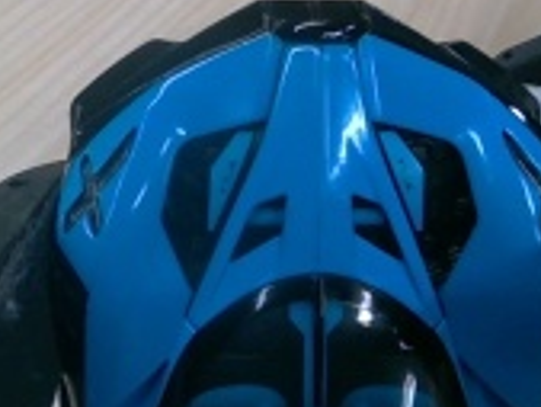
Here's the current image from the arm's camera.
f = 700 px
From the toy car at (315, 261) to pixel (539, 344) it is 28 mm.
The camera sees the toy car at (315, 261) at a depth of 75 mm.
From the viewpoint of this photo, pixel (267, 97) is 78 mm away.
The estimated depth of pixel (136, 376) from the camera is 76 mm.
From the lens, pixel (36, 30) is about 239 mm away.
Looking through the camera, pixel (539, 344) is about 80 mm away.
The distance from pixel (136, 376) to pixel (36, 30) is 194 mm.
Pixel (520, 392) sits 80 mm from the camera.
